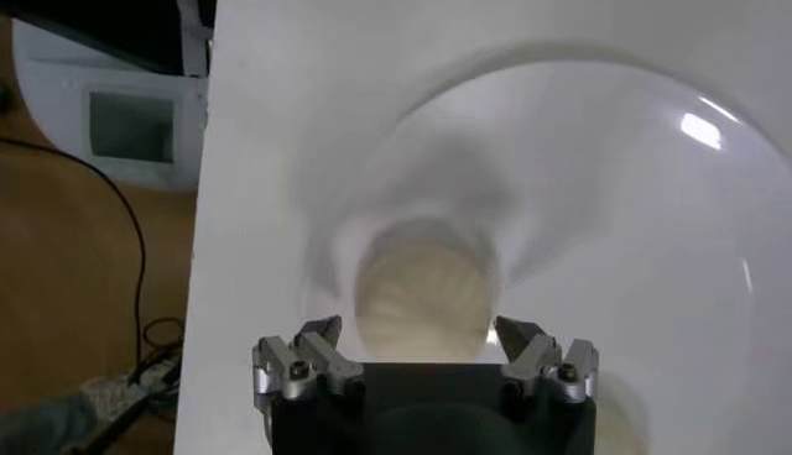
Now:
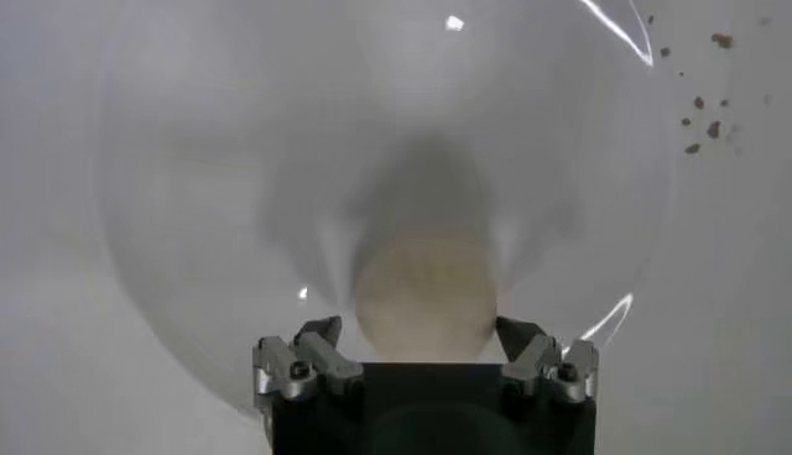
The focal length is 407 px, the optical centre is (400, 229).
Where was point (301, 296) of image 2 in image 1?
hidden
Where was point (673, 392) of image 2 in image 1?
out of view
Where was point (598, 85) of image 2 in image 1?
[763, 266]
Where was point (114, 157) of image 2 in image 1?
[313, 310]
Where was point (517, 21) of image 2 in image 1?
[683, 201]
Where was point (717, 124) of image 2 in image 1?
out of view
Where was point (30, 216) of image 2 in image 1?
[231, 345]
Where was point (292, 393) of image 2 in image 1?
on the gripper
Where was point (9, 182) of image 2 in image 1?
[219, 314]
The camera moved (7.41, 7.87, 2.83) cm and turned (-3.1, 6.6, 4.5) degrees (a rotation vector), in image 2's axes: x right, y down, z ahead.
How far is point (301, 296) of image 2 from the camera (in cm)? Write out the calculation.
Match in image 1: hidden, so can't triangulate
Depth ≈ 24.3 cm
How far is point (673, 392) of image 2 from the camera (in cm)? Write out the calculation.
Match in image 1: out of view, so can't triangulate
Depth ≈ 27.4 cm
